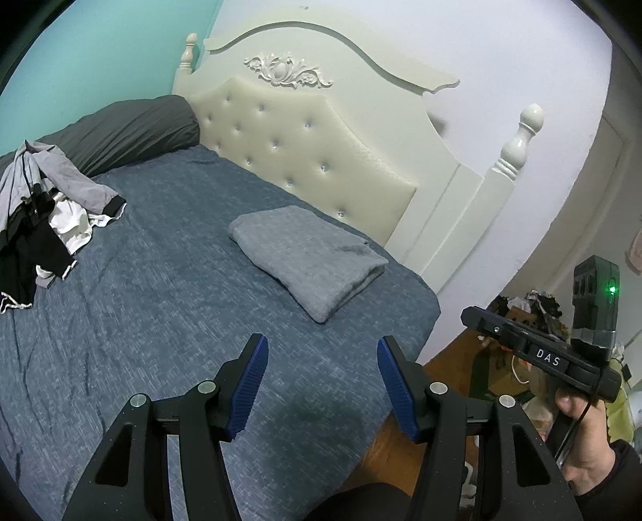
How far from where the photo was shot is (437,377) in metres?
1.133

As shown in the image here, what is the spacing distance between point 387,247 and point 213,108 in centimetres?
83.5

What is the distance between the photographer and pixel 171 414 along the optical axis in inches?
2.33

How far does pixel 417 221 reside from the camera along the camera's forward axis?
0.592 metres

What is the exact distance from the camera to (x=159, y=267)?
0.430 meters

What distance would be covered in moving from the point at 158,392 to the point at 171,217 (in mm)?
443

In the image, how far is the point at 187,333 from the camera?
0.358 metres

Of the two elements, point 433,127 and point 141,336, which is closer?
point 141,336

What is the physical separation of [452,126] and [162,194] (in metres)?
0.839

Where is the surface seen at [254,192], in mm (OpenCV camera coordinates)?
(-206, -247, 706)

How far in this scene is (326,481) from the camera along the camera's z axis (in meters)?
0.240

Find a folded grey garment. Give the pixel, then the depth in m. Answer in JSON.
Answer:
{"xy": [309, 261], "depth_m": 0.485}

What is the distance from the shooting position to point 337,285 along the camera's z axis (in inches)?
17.36

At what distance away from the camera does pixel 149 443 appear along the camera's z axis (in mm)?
44

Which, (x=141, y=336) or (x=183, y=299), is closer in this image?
(x=141, y=336)

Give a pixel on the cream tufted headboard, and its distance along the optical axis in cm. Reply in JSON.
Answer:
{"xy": [305, 132], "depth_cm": 62.1}

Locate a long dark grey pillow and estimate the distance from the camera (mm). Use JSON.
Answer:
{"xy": [133, 128], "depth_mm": 576}

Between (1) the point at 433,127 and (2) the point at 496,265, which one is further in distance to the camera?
(2) the point at 496,265

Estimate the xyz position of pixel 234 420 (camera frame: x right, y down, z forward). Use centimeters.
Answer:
(-2.7, 4.5, 6.3)

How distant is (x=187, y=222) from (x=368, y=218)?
1.550 feet

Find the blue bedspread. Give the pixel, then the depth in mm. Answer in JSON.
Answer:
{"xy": [161, 321], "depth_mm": 354}
